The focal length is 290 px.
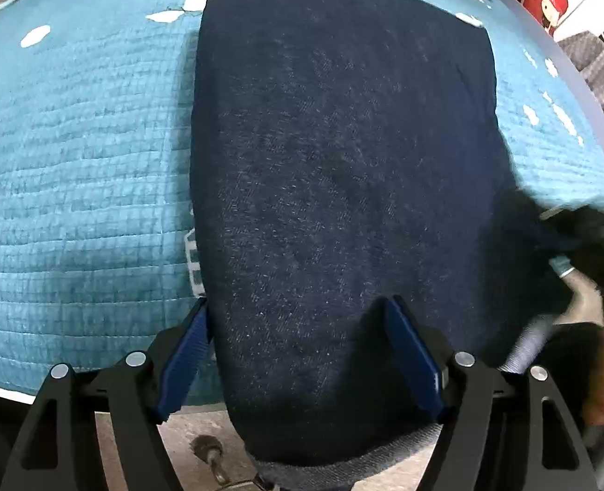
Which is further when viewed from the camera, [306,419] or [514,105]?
[514,105]

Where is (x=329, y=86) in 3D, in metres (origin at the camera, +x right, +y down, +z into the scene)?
(0.014, -0.082, 0.131)

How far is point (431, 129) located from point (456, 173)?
0.032m

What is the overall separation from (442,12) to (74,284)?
0.352 m

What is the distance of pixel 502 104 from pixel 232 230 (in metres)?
0.371

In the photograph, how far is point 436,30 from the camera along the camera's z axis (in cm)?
16.7

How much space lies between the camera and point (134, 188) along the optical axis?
135 mm

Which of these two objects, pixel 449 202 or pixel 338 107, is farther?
pixel 449 202

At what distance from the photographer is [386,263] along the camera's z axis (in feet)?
0.420

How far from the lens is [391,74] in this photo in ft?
0.479

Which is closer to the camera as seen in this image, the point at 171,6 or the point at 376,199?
the point at 376,199

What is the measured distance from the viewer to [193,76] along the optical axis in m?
0.166

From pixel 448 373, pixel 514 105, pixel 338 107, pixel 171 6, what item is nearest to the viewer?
pixel 448 373

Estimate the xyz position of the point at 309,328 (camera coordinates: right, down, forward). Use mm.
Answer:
(3, 33, 110)

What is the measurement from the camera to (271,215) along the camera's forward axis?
0.115m

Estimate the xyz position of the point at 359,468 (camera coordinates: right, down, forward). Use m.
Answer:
(0.026, 0.102, 0.099)

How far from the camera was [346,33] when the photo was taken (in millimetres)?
139

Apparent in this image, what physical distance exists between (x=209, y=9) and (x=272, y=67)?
2.96 inches

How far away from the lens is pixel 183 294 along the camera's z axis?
134 millimetres

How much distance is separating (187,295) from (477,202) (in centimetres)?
18.6

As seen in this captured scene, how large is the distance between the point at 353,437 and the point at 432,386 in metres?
0.058

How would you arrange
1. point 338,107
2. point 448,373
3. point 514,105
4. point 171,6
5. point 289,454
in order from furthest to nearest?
point 514,105
point 171,6
point 338,107
point 289,454
point 448,373

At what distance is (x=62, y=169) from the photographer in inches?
4.85
